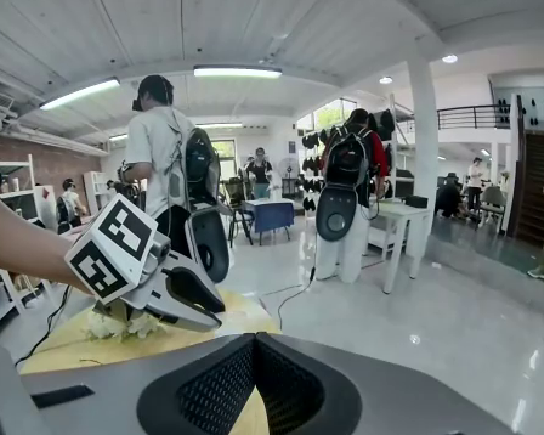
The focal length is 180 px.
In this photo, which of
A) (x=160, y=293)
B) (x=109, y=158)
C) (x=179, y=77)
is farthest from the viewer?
(x=109, y=158)

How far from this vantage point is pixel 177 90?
2.80 m

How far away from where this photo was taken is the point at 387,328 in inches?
42.18

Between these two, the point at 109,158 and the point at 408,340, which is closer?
the point at 408,340

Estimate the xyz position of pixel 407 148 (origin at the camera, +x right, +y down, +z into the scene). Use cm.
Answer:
(177.7, -94.2, 211.0)

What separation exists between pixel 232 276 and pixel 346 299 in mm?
1198

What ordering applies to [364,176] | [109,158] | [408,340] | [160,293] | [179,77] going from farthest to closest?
[109,158] → [179,77] → [364,176] → [408,340] → [160,293]

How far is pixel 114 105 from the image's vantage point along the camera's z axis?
2.56 metres

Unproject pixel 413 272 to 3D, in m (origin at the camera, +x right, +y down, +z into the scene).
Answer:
(1.536, 0.553, 1.666)

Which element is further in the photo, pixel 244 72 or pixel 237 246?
pixel 237 246

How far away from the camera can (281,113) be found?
4.21m

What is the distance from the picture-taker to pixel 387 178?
2015 mm

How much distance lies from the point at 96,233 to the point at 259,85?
151.38 inches

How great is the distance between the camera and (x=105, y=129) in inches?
119.95

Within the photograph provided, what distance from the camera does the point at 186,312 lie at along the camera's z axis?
18.4cm

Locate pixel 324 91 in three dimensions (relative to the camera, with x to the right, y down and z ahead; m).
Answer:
(1.049, -2.503, 3.303)

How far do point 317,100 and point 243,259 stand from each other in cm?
351.7

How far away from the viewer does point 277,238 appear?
10.031 ft

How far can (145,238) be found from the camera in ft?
0.55

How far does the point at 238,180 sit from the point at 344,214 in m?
3.22

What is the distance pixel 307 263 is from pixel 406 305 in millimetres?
1156

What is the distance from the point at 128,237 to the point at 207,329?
0.14m

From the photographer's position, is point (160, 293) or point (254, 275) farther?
point (254, 275)
